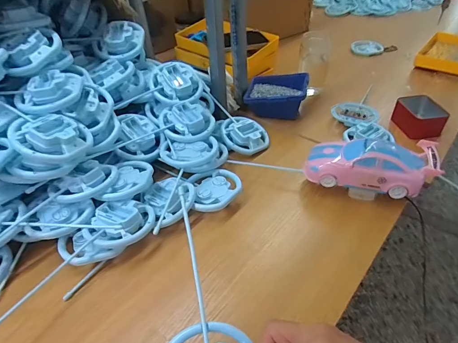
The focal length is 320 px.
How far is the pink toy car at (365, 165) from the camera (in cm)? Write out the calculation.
Opposite edges: (302, 170), (442, 170)
Actual size ≈ 24.2 cm
Apparent size = 442 − 302 = 140 px
Depth = focal length × actual size ÷ apparent size = 320 × 24.2 ÷ 140 = 55.3 cm
